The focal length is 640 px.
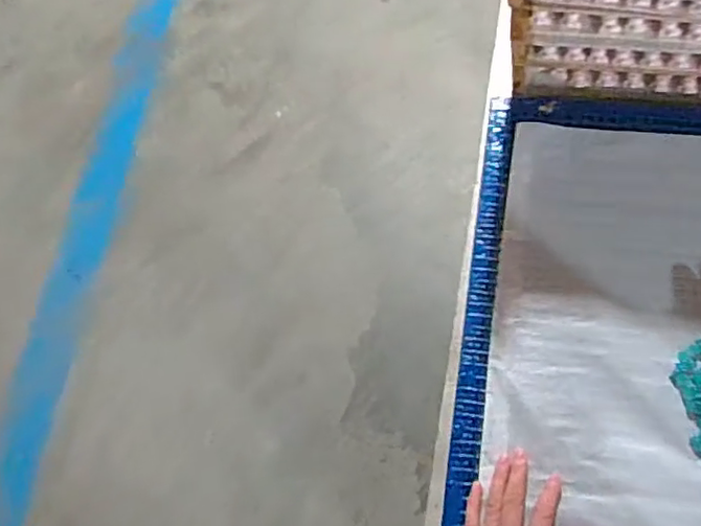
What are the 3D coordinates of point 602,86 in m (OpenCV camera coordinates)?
(0.315, -0.221, 0.757)

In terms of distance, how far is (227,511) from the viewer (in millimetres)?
1400

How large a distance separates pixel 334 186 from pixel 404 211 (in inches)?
8.10

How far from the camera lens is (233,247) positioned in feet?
5.435

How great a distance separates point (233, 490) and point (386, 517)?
33.6 cm

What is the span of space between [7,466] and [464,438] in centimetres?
120.6

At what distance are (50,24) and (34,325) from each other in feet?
2.726

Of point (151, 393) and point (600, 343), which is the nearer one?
point (600, 343)

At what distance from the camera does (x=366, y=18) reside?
177.8 centimetres

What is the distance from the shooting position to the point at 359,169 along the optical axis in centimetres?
162.8

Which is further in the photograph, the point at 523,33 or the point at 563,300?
the point at 523,33

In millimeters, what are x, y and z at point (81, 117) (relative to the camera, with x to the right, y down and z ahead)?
(-627, -355, 1783)

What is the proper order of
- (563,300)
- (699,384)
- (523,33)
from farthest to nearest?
(523,33), (563,300), (699,384)

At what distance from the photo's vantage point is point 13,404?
155.0 cm

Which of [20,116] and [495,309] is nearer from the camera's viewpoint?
[495,309]

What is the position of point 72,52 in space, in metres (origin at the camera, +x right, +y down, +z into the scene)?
(-0.689, -0.549, 1.907)

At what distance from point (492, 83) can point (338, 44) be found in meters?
1.050

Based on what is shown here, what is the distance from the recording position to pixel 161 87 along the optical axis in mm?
1769

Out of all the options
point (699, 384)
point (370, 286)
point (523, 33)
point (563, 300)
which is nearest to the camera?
point (699, 384)

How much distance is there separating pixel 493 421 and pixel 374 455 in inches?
30.53

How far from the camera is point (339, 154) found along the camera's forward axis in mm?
1664

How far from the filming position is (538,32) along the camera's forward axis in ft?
2.335

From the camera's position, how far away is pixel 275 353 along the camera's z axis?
1549 millimetres
